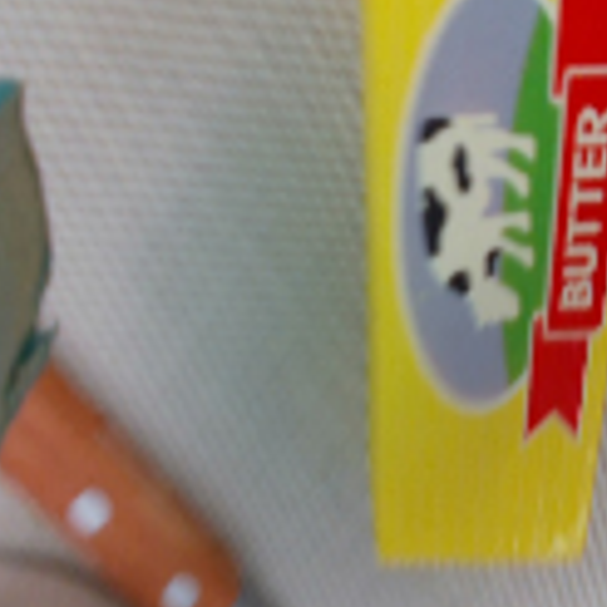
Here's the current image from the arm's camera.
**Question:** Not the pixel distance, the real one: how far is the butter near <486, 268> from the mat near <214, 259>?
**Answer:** Estimated: 4.7 cm.

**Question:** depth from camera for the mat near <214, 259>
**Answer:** 10.7 cm or so.

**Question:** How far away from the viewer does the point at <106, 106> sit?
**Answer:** Approximately 10.0 cm.

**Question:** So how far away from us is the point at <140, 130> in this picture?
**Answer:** The camera is 10.1 cm from the point at <140, 130>.

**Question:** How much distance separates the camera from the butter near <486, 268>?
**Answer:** I'd say 8.6 cm.

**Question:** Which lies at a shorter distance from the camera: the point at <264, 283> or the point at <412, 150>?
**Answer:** The closer one is the point at <412, 150>.

